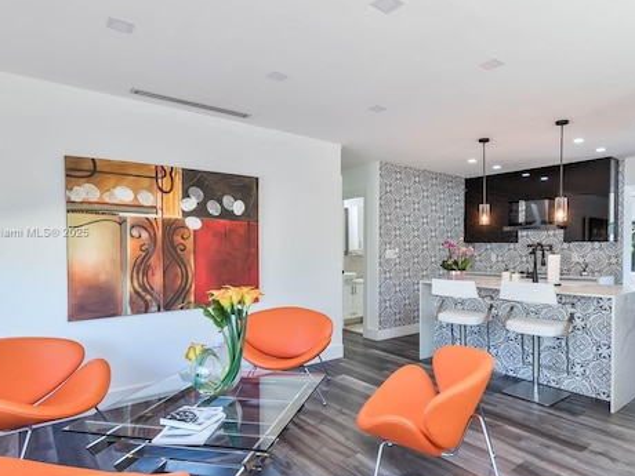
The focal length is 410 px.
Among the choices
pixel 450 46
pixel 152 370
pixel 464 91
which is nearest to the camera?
pixel 450 46

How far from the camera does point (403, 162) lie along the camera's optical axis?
605 cm

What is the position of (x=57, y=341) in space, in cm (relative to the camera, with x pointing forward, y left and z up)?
(310, 185, -74)

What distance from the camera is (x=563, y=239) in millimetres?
5949

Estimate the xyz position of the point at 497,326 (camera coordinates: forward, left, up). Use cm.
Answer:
(426, -197, -96)

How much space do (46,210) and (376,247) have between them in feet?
13.2

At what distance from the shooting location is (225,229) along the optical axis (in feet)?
13.8

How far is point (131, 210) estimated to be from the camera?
3695 millimetres

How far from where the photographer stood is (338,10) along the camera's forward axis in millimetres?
2171

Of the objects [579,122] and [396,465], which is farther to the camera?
[579,122]

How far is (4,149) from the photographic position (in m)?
3.25

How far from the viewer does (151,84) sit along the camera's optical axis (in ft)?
10.9

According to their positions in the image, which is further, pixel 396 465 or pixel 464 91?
pixel 464 91

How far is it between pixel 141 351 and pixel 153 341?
0.41 feet

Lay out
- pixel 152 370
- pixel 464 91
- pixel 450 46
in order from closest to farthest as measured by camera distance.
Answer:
pixel 450 46 < pixel 464 91 < pixel 152 370

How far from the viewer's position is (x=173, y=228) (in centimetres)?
389

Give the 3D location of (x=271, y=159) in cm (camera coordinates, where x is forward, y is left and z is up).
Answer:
(455, 50, 87)

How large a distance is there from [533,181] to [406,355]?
349 centimetres

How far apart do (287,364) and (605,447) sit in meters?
2.39

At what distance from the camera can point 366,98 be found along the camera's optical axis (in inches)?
137

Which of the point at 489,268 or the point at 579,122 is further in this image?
the point at 489,268

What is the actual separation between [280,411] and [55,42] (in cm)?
270

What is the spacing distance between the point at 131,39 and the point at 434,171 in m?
5.20
